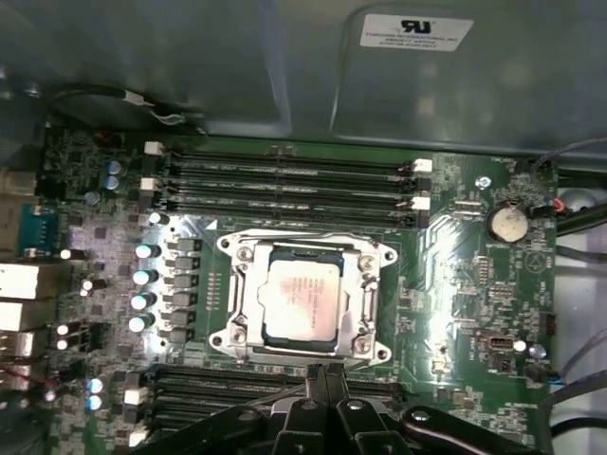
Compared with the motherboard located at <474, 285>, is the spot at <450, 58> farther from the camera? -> Nope
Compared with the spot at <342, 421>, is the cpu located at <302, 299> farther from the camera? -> Yep
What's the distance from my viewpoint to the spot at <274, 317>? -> The z-distance from the camera to the spot at <274, 317> is 21.0 centimetres.
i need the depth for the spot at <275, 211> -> In camera coordinates, the spot at <275, 211> has a depth of 21.9 centimetres.
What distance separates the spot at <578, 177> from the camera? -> Along the camera's viewing axis, the spot at <578, 177> is 23.3 centimetres out.
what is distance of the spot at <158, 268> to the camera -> In this image, the depth of the spot at <158, 268> is roughly 22.0 centimetres.
